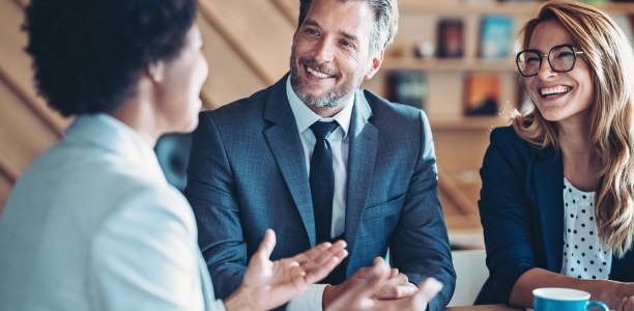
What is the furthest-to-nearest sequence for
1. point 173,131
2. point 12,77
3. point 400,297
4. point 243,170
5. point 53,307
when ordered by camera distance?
1. point 12,77
2. point 243,170
3. point 400,297
4. point 173,131
5. point 53,307

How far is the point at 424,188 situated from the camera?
2.15m

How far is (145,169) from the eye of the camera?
3.70 feet

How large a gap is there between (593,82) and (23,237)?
60.9 inches

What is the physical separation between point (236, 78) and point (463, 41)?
1.66 metres

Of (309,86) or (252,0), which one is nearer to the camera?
(309,86)

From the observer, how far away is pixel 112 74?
1.15 metres

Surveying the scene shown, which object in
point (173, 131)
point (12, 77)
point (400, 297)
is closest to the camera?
point (173, 131)

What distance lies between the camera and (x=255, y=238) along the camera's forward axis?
6.59ft

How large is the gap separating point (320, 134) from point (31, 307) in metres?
1.12

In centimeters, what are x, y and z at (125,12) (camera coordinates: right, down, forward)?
(-26, -20, 112)

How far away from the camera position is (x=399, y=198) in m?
2.11

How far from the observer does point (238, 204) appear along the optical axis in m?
2.02

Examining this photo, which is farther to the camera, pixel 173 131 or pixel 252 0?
pixel 252 0

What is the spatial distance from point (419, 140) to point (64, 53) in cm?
122

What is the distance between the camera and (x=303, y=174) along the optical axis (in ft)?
6.61

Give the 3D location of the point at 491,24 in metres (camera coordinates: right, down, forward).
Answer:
(1.11, -0.83, 5.14)

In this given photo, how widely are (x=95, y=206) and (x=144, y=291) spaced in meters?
0.13

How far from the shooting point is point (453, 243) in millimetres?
3441

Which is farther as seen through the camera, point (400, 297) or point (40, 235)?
point (400, 297)

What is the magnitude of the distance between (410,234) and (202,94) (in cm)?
236

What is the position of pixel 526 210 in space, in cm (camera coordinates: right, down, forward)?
(56, 15, 217)

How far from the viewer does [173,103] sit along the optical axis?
1.22 metres
